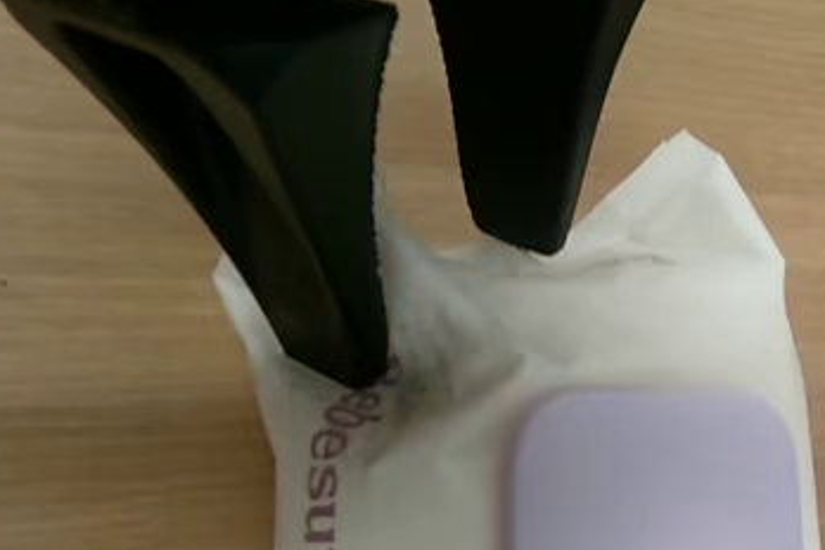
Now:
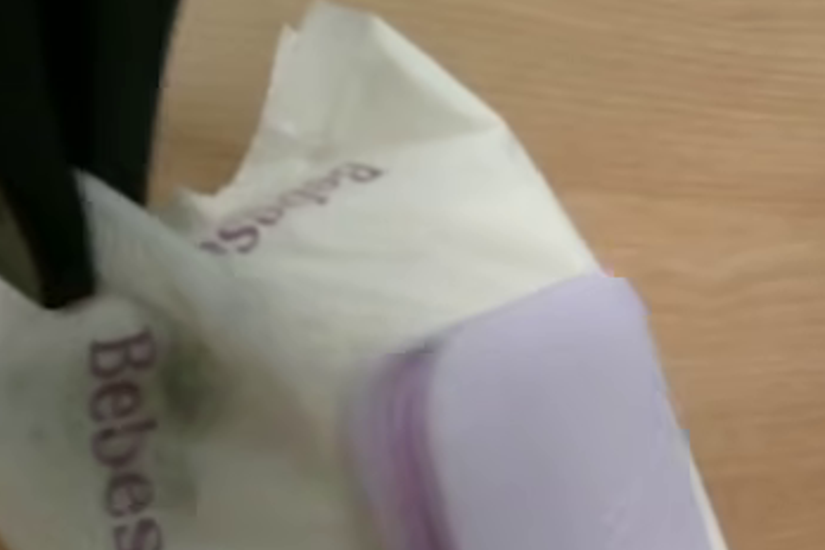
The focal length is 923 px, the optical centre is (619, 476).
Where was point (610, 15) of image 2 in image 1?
[716, 22]
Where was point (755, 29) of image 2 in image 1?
out of view
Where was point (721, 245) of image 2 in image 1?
[818, 236]
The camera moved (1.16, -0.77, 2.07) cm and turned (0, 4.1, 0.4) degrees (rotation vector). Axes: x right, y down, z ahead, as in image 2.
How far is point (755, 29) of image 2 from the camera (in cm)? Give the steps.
Match in image 1: out of view, so can't triangulate
Depth ~ 30.2 cm
